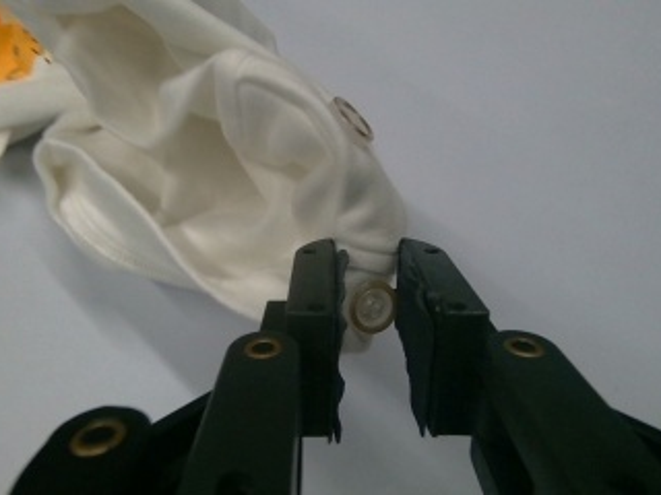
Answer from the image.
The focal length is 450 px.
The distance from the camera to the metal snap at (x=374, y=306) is 10 centimeters.
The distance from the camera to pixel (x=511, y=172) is 18 centimeters.
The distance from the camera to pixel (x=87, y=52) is 14 centimeters.
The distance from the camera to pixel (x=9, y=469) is 13 centimeters.
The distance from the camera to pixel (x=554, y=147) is 19 centimeters.
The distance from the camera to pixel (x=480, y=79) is 21 centimeters.
